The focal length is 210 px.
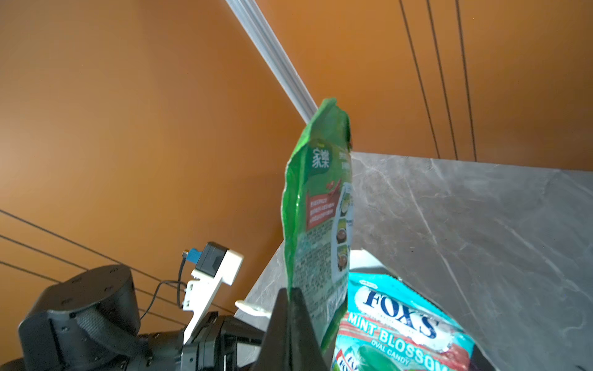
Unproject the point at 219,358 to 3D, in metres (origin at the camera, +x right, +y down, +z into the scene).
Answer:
(-0.069, 0.165, 0.205)

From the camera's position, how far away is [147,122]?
47.2 centimetres

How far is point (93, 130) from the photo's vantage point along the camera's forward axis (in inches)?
16.73

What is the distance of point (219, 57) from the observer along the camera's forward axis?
20.98 inches

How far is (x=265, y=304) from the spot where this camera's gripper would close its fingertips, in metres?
0.568

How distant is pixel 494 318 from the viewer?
12.68 inches

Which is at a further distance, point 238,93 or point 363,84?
point 238,93

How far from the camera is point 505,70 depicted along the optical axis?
0.329 m

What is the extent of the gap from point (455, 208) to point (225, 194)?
56.3 centimetres

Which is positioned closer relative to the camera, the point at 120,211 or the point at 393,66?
the point at 393,66

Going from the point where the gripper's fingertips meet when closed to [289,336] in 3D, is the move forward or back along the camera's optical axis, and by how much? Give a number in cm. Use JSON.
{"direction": "back", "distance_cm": 2.8}

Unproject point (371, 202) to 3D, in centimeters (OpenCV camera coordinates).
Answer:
(22.9, 5.9, 58.3)

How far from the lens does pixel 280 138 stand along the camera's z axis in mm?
670

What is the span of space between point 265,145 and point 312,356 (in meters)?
0.610

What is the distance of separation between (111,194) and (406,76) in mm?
677

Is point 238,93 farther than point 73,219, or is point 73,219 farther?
point 238,93

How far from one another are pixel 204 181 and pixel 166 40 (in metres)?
0.314

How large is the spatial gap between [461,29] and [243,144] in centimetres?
50.8

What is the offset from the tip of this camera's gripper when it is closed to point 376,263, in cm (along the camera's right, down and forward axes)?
(9.6, 3.6, 13.4)

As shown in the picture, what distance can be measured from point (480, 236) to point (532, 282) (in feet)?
0.285

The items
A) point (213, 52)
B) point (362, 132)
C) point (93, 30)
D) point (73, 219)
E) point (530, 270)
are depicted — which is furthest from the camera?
point (362, 132)

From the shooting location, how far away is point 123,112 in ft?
1.462

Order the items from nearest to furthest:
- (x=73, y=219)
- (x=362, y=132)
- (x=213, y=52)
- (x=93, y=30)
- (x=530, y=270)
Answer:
(x=530, y=270), (x=93, y=30), (x=73, y=219), (x=213, y=52), (x=362, y=132)

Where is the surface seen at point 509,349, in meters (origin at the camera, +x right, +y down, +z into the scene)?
(0.313, 0.227, 0.297)

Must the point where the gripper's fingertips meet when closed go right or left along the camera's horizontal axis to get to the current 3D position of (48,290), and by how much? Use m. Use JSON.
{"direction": "left", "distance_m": 0.212}

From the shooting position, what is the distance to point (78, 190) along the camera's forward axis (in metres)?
0.427

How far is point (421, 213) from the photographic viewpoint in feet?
1.588
